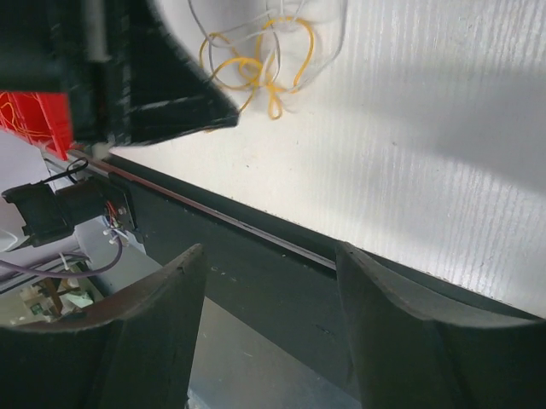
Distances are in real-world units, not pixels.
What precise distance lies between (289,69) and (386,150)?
0.283 feet

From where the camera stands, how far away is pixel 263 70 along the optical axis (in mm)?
240

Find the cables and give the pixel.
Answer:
[257,60]

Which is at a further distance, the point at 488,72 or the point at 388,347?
the point at 488,72

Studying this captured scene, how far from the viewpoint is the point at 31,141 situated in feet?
1.481

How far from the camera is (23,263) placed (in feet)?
2.525

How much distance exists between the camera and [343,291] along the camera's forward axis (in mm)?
135

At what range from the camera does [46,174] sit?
0.774 m

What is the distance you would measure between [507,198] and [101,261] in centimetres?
79.6

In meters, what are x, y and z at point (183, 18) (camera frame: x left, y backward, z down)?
(0.075, -0.273, -0.158)

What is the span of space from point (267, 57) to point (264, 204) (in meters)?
0.121

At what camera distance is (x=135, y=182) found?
1.531 ft

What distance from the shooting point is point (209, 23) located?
0.256 m

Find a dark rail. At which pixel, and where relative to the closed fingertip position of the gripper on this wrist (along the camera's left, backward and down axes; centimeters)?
[281, 281], offset (-0.9, -17.1, 5.2)

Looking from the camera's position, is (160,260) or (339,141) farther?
(160,260)

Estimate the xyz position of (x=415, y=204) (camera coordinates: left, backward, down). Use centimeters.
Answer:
(-8.7, -20.3, -0.3)

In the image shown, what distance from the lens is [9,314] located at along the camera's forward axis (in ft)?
6.643

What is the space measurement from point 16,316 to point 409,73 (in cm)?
262.3

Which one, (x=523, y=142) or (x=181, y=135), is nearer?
(x=523, y=142)
